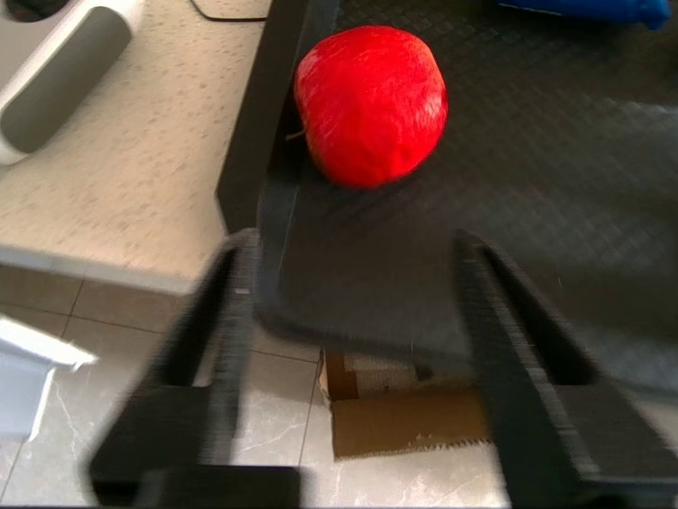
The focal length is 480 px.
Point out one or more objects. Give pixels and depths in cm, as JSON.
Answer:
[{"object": "red fruit", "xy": [371, 103], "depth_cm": 21.9}]

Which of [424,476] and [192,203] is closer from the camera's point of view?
[192,203]

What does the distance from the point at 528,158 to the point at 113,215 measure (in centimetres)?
25.3

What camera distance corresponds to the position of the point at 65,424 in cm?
103.6

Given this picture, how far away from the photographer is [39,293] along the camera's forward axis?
3.752 feet

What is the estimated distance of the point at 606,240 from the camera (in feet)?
0.89

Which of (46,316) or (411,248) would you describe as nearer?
(411,248)

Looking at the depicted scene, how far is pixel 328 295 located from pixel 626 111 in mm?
220

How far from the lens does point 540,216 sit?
0.28 m

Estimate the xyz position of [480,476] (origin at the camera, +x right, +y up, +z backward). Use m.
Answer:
(0.303, -0.480, -1.037)

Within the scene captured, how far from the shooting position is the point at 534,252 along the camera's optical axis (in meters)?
0.27

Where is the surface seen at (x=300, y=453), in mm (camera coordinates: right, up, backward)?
(-85, -430, -1025)

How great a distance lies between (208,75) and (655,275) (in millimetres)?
298

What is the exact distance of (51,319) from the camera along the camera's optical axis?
3.678ft

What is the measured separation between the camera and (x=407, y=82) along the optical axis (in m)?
0.22

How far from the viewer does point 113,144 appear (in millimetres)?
300

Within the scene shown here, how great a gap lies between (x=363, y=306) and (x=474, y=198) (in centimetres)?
9.3

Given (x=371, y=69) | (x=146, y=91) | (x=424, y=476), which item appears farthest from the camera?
(x=424, y=476)
